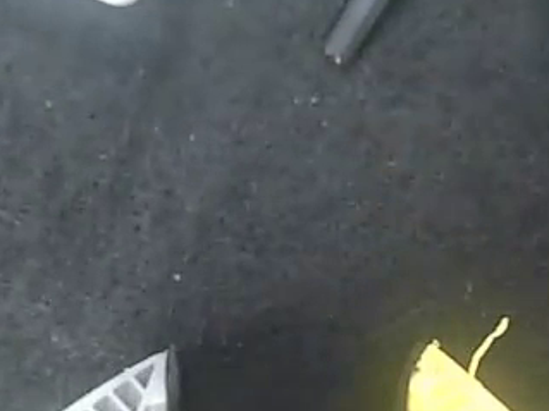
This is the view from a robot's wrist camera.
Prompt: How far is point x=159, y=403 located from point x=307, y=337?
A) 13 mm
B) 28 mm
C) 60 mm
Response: B

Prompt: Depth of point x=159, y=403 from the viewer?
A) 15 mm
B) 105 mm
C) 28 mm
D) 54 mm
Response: B

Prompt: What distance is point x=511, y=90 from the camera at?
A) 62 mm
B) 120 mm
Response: B

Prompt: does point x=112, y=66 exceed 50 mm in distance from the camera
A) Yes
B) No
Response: A

